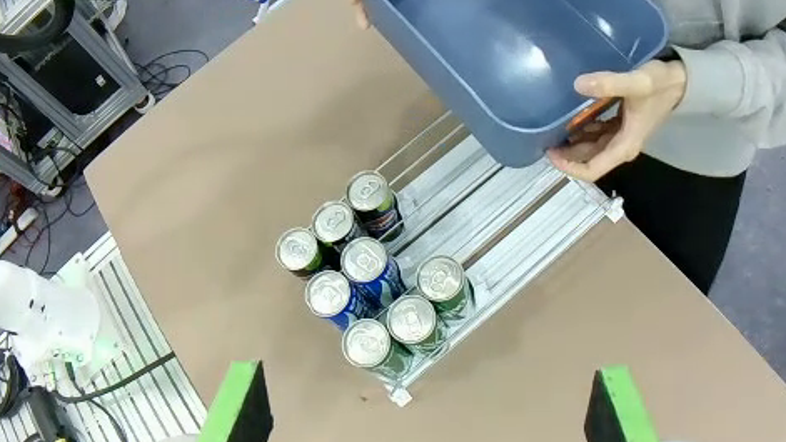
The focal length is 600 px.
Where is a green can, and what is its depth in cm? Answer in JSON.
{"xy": [369, 347], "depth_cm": 61.2}
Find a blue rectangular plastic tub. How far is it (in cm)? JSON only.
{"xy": [498, 5], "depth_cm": 63.2}
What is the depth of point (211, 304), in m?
0.821
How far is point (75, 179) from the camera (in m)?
2.055
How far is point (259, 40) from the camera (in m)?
0.987
